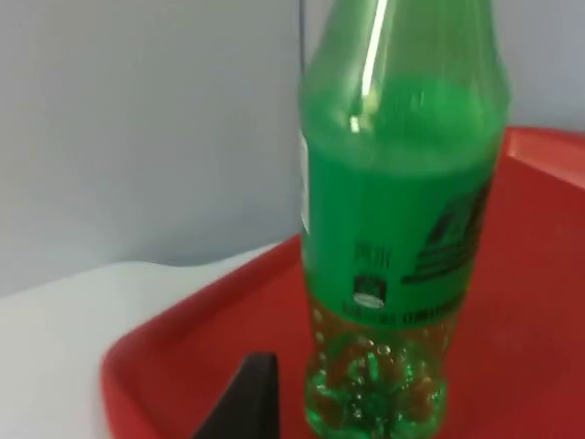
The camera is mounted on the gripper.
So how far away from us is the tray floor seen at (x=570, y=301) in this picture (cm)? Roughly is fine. Along the camera's viewing axis, the tray floor seen at (x=570, y=301) is 35 cm out.
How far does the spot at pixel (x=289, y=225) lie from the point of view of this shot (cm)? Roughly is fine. The depth of the spot at pixel (x=289, y=225) is 44 cm.
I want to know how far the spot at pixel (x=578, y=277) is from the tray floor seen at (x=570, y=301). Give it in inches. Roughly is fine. The spot at pixel (x=578, y=277) and the tray floor seen at (x=570, y=301) sit about 1 in from each other.
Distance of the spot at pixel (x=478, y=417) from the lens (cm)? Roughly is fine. The estimated depth of the spot at pixel (x=478, y=417) from the camera is 29 cm.
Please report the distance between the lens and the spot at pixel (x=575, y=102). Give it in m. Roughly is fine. The camera sees the spot at pixel (x=575, y=102) at a depth of 0.51 m.
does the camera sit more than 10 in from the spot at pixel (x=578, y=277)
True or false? true
